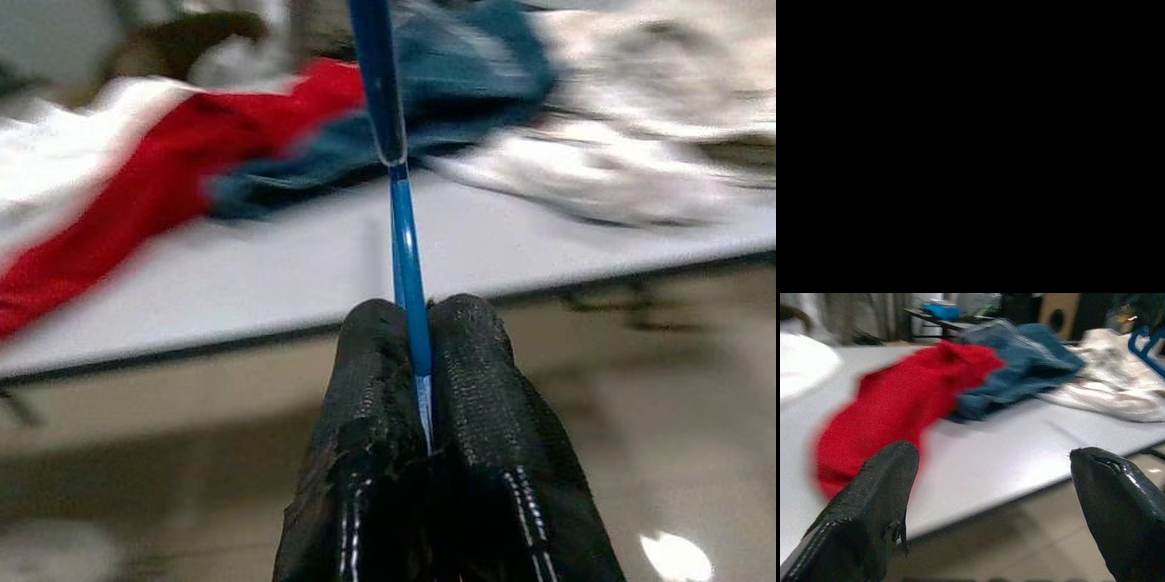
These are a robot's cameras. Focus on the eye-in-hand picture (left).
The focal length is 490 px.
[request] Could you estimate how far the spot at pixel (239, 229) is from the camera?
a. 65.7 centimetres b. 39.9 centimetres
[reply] b.
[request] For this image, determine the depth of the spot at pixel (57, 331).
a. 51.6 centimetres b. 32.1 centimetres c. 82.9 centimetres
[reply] b.
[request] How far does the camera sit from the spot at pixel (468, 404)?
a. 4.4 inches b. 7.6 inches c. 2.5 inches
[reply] c.
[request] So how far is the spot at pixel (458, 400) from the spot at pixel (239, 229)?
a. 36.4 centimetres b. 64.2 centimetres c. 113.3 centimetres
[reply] a.
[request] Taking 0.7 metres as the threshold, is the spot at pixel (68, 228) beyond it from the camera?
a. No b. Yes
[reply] a.
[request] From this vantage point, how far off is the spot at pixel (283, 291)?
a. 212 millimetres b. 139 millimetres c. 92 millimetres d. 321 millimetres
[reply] d.
